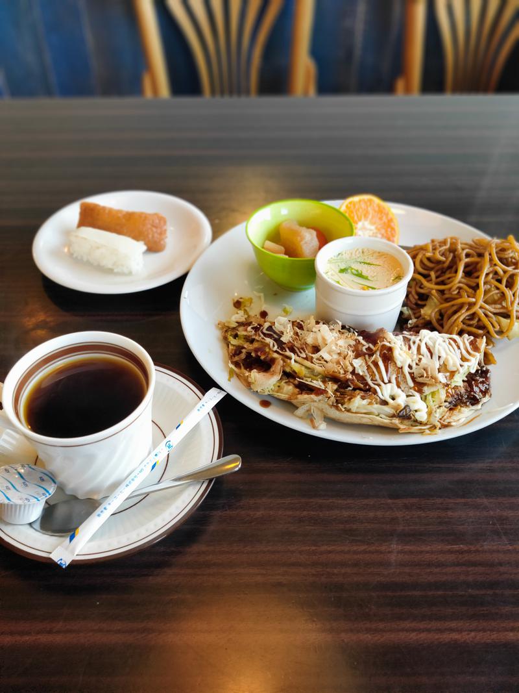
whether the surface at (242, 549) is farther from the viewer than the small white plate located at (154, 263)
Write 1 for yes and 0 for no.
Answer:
0
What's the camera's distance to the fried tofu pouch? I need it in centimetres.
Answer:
55.8 cm.
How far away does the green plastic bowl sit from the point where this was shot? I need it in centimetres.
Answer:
53.2 cm.
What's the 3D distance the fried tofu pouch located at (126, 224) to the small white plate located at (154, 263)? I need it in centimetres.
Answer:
3.9 cm.
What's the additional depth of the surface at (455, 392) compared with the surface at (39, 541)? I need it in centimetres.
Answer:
6.8 cm.
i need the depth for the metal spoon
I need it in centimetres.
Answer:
36.5 cm.
